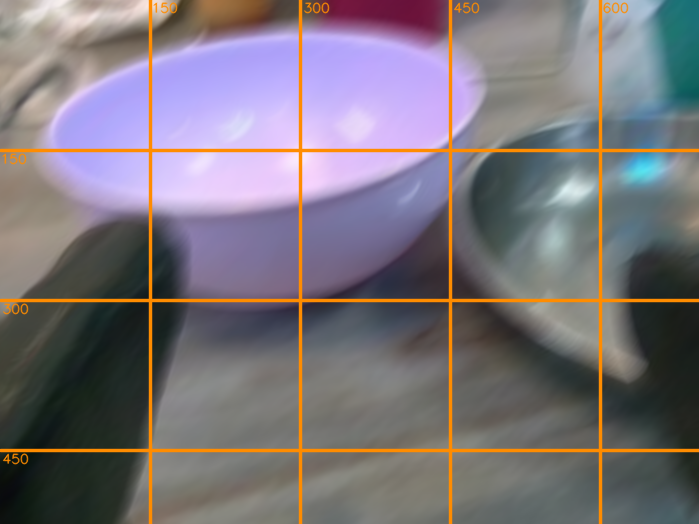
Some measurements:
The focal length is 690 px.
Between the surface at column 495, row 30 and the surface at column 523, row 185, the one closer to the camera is the surface at column 523, row 185.
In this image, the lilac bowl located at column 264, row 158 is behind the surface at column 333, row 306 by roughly 43 millimeters.
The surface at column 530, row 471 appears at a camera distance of 176 millimeters.
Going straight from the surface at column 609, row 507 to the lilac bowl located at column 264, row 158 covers 173 millimeters.
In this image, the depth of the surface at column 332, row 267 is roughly 183 millimeters.
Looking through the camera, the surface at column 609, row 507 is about 166 millimeters away.
